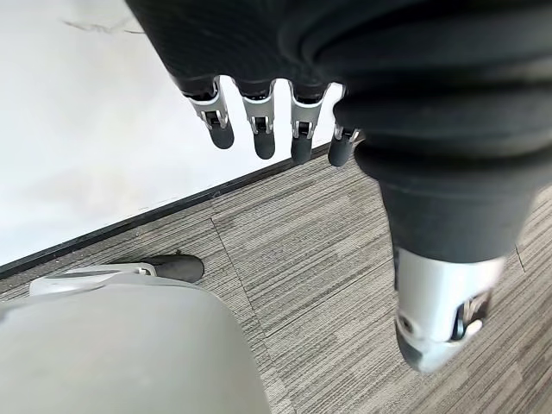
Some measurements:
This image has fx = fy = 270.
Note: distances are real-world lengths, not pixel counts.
distance from the spot at pixel (172, 185) to the spot at pixel (361, 32) is roughly 46.2 cm
distance from the spot at pixel (422, 327) to the spot at pixel (363, 311) is roughly 70.5 cm
distance from the spot at pixel (41, 314) to the spot at pixel (155, 224) is roughly 41.2 cm
Looking at the spot at pixel (41, 314) and the spot at pixel (172, 185), the camera sits closer to the spot at pixel (41, 314).
The depth at the spot at pixel (422, 327) is 6.2 cm.
The distance from the camera to the spot at pixel (155, 224) is 55.5 cm.
Along the optical axis, the spot at pixel (363, 311) is offset behind the spot at pixel (361, 32) by 66.6 cm.
